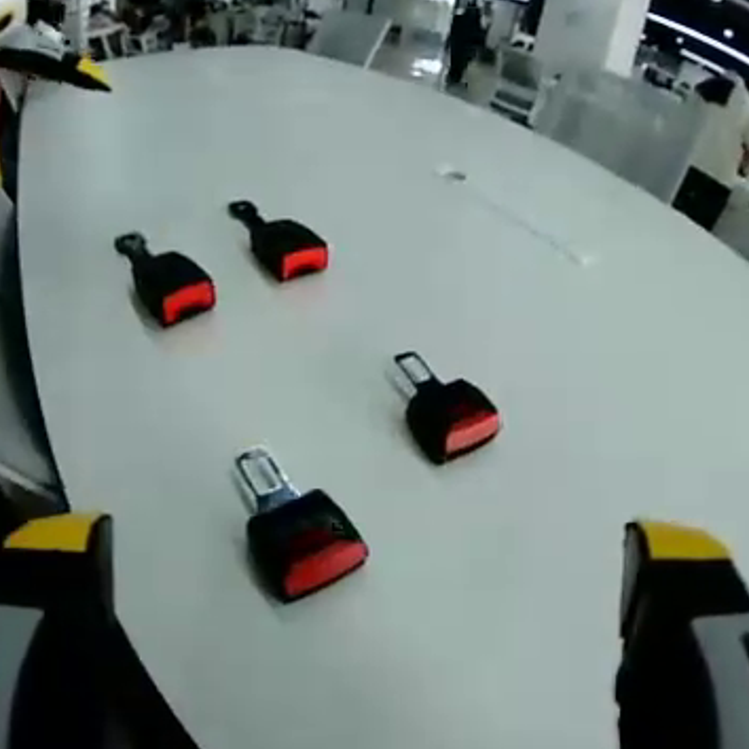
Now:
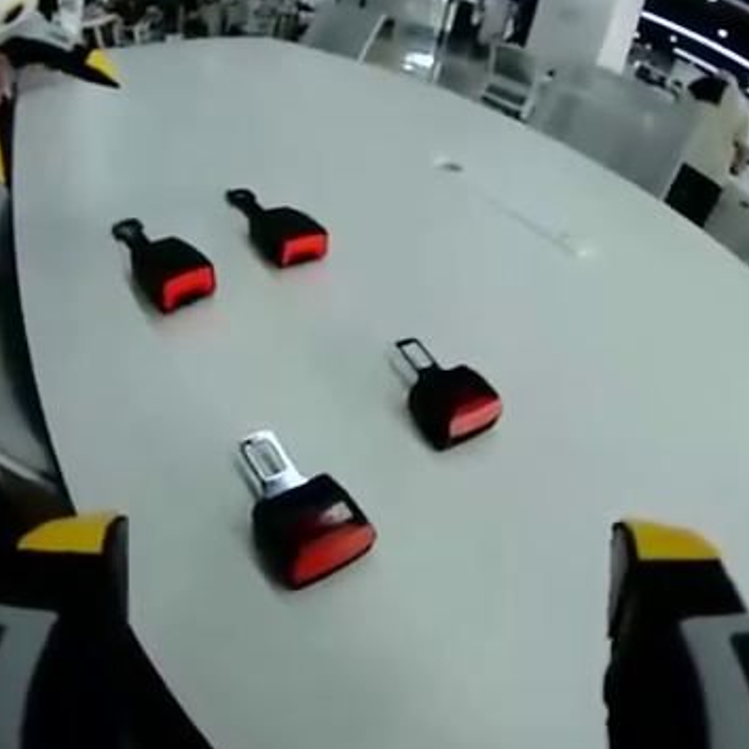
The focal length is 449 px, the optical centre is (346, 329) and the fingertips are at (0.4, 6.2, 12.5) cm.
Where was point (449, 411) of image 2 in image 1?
[447, 425]
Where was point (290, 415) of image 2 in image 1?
[287, 429]
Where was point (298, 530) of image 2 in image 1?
[291, 544]
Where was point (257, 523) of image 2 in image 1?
[251, 537]
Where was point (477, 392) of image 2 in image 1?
[475, 406]
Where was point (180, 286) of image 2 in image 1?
[181, 301]
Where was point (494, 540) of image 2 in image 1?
[489, 553]
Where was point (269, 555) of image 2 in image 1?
[263, 568]
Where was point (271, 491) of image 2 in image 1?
[266, 506]
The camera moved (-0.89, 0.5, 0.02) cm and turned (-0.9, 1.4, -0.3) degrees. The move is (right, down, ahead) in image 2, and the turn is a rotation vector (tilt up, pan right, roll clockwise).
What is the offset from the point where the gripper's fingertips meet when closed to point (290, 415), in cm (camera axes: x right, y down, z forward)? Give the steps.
In image 1: (287, 429)
Lens distortion: too large to triangulate
Estimated depth ≈ 27.4 cm
Right of the camera ≈ -3.4 cm
Down from the camera ≈ 5.4 cm
From the fingertips = (right, down, depth) − fingertips = (-3.4, 5.4, 27.4) − (0.4, 6.2, 12.5) = (-3.8, -0.8, 14.9) cm
Between the fingers? no
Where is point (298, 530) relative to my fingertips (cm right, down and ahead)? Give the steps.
In image 1: (291, 544)
Lens distortion: too large to triangulate
Estimated depth ≈ 19.4 cm
Right of the camera ≈ -2.2 cm
Down from the camera ≈ 9.4 cm
From the fingertips = (right, down, depth) − fingertips = (-2.2, 9.4, 19.4) − (0.4, 6.2, 12.5) = (-2.6, 3.2, 6.9) cm
Between the fingers? no
